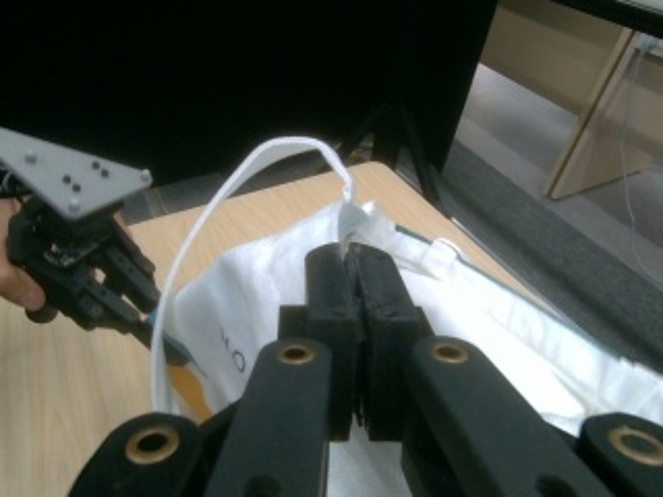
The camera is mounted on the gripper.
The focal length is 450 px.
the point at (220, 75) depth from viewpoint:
1.3 m
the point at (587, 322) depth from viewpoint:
1.4 m
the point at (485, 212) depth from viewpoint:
1.8 m
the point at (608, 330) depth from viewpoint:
1.4 m
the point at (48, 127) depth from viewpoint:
1.1 m
